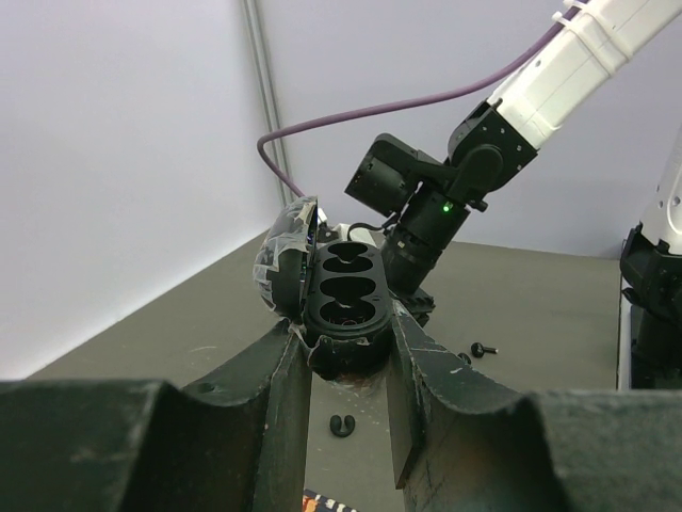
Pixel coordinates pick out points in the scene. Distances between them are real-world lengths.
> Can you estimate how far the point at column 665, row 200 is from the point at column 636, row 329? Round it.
Approximately 7 inches
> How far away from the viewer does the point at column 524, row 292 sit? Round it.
Approximately 25 inches
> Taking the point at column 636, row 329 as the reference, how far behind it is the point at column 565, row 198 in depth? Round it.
Approximately 9 inches
